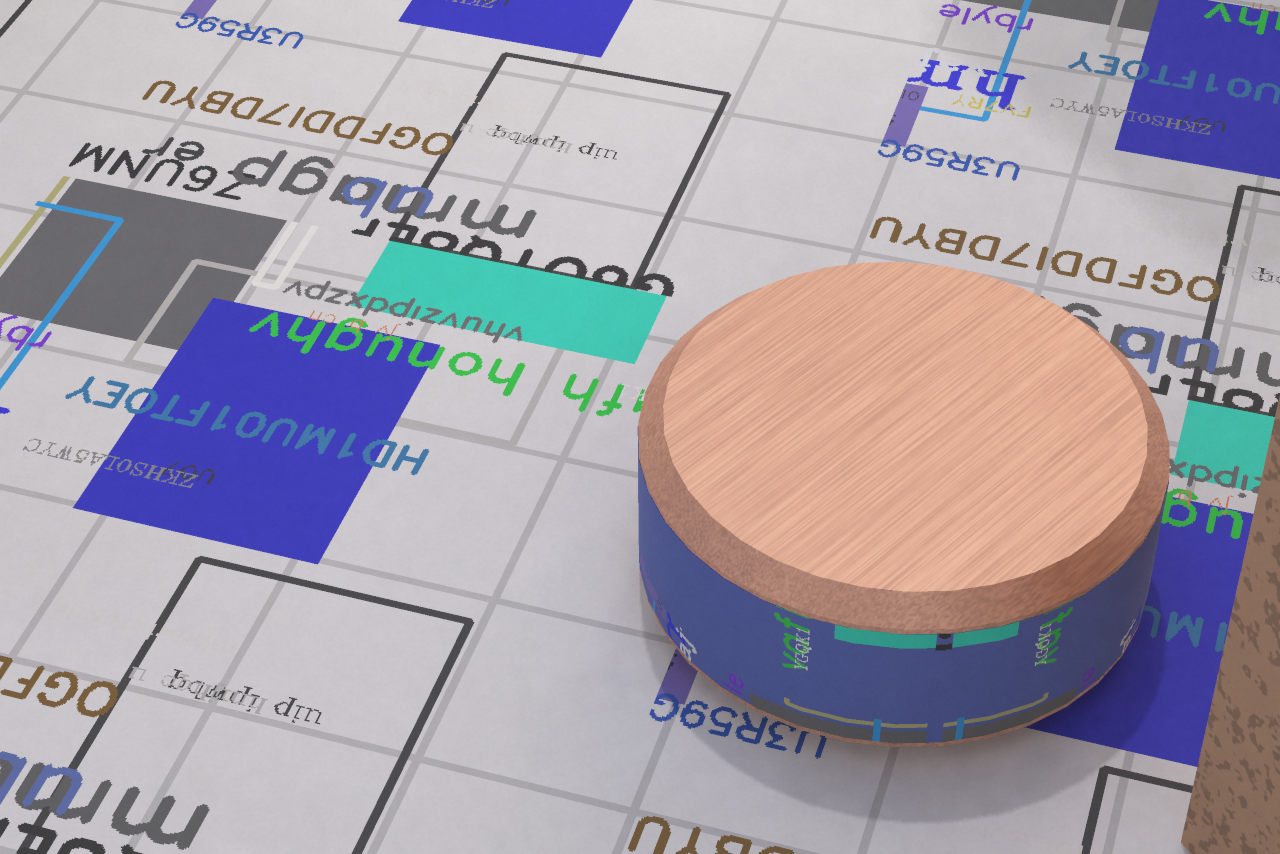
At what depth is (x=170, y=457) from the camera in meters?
0.459

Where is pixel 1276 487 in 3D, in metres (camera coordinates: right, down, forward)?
(0.083, 0.008, 0.340)

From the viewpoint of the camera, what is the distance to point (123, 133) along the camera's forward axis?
52.8 cm

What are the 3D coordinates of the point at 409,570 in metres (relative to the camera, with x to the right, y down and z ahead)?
(-0.039, 0.024, 0.438)

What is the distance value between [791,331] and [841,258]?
0.072 metres

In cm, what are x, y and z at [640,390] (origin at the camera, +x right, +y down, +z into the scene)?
(0.0, -0.7, 47.1)

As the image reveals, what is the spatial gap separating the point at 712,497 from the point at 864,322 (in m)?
0.049

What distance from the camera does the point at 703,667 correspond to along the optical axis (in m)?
0.414

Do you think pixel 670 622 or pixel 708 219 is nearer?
pixel 670 622

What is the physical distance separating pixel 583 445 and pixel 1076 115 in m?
0.139

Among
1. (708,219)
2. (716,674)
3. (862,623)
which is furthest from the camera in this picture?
(708,219)

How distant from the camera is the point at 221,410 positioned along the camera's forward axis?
46.8 cm

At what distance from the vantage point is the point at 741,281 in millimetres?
493

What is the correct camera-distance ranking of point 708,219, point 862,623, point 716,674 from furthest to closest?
point 708,219 → point 716,674 → point 862,623

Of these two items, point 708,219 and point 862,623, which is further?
point 708,219

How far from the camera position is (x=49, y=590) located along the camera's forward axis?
1.429ft

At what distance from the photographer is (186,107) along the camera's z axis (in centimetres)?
53.5

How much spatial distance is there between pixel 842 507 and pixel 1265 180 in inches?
6.32

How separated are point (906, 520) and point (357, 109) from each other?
18.6 centimetres

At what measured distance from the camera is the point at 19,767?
408 millimetres

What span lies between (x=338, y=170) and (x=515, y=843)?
0.173 metres

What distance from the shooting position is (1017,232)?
1.652ft
